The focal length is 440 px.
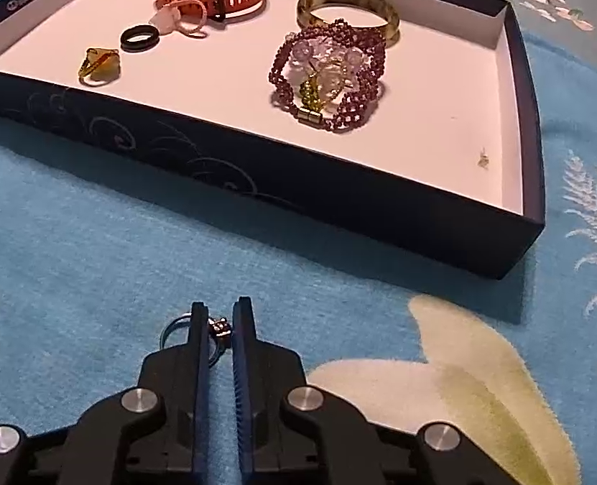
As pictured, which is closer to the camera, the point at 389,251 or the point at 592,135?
the point at 389,251

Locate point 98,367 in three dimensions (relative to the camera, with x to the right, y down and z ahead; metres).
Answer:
(-0.058, 0.039, 0.119)

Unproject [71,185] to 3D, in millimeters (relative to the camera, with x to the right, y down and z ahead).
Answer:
(-89, -22, 157)

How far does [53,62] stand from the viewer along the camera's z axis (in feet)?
0.68

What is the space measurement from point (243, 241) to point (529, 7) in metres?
0.60

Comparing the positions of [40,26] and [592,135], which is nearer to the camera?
[592,135]

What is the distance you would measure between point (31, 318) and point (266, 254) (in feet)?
0.27

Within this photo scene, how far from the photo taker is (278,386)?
9.1cm

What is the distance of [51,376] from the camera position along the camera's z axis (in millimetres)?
115

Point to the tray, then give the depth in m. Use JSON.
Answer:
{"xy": [236, 177], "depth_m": 0.152}

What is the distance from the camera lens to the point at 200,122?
5.38 inches

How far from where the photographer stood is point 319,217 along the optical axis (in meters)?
0.15

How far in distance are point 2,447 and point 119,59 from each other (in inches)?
7.71

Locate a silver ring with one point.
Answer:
(215, 326)

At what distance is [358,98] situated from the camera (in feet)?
0.61

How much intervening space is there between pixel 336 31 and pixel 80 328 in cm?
16.7

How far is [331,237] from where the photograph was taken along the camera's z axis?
0.501 ft

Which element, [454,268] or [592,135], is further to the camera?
[592,135]

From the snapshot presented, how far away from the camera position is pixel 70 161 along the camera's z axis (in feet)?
0.54
